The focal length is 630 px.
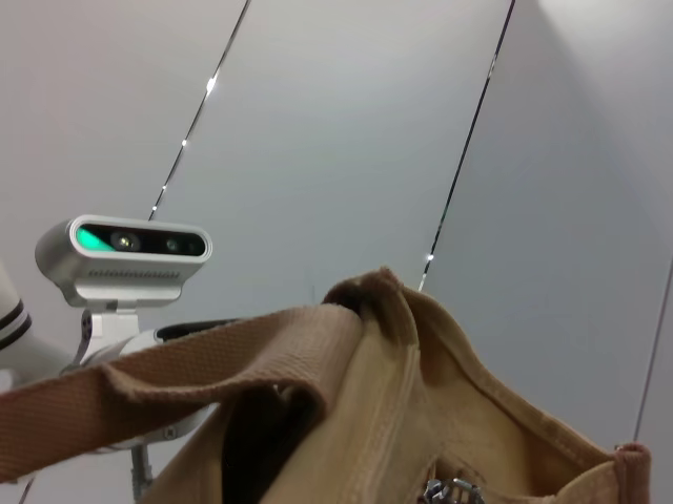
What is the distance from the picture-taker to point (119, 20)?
0.815 meters

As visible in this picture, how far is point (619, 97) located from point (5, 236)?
2.459 feet

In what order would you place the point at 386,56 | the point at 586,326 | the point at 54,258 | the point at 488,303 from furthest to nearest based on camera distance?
the point at 386,56
the point at 488,303
the point at 586,326
the point at 54,258

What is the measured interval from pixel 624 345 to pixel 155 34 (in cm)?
67.4

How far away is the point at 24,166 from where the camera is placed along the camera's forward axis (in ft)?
2.469

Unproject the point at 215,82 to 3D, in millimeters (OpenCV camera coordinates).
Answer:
(-175, -233, 871)

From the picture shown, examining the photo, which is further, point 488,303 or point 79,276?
point 488,303

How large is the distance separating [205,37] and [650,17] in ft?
1.883

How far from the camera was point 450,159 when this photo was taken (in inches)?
41.55

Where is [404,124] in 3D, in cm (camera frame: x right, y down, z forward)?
(9.7, -20.6, 101.5)

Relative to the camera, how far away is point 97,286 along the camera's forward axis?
11.78 inches

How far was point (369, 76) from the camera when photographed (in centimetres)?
99.0

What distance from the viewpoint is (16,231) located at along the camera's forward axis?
0.744 meters

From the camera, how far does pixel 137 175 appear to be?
81.3 cm

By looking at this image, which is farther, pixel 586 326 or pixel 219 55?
pixel 219 55

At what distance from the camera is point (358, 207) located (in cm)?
96.5

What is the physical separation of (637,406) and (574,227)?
0.245 m

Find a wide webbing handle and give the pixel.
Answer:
[180, 368]
